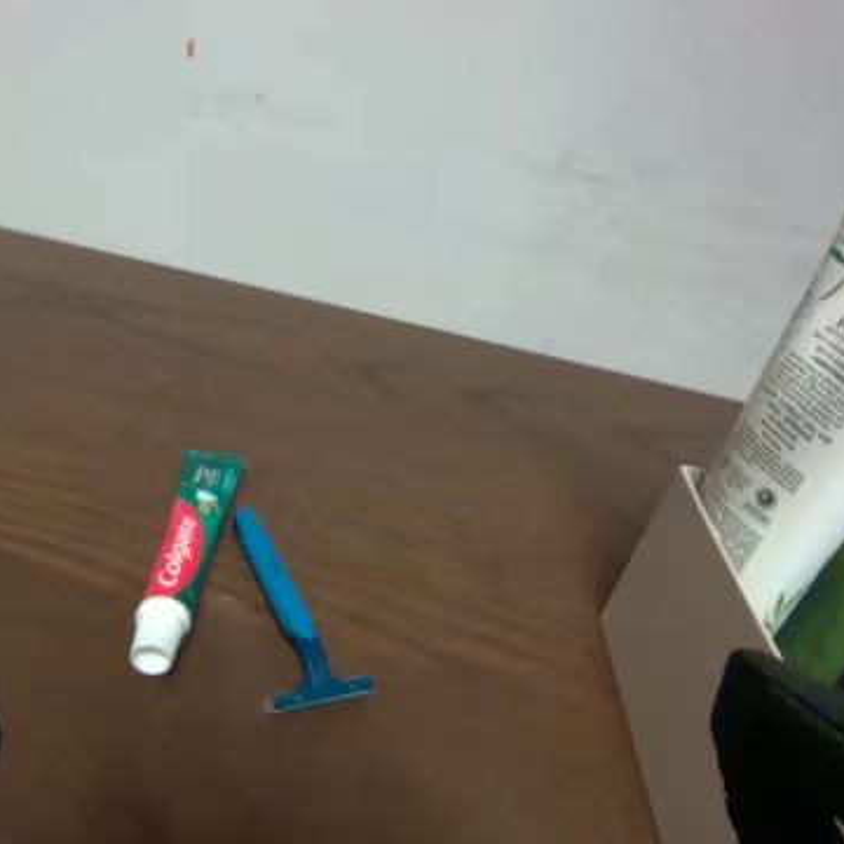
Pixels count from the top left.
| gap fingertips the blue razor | 8.2 in |
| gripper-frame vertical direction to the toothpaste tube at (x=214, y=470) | down |
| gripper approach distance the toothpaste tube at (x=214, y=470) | 10.5 in |
